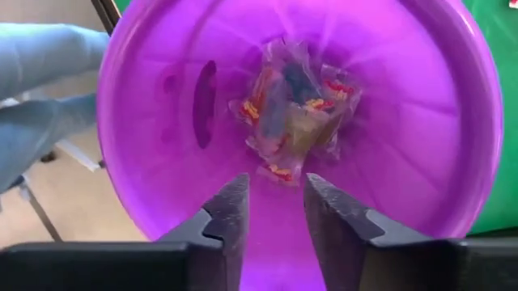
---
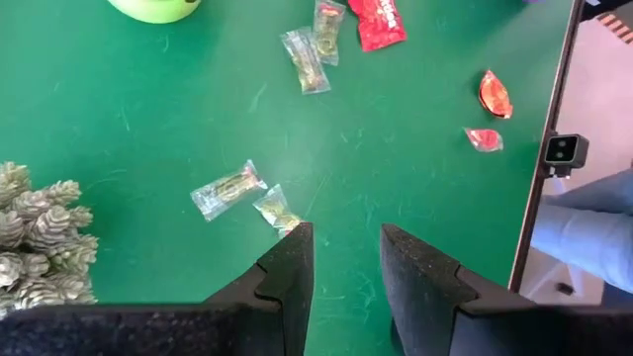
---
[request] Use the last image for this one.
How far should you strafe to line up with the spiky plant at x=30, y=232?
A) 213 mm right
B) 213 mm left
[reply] B
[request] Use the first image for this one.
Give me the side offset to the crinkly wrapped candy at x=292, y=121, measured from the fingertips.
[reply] 19 mm right
